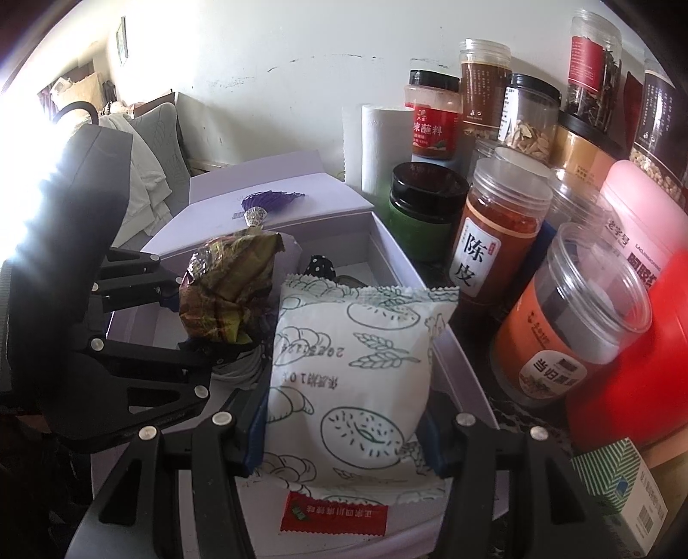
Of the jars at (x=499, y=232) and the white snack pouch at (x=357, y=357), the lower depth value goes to the white snack pouch.
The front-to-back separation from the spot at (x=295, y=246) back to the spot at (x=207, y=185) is 0.170 meters.
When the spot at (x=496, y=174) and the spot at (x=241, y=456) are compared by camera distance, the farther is the spot at (x=496, y=174).
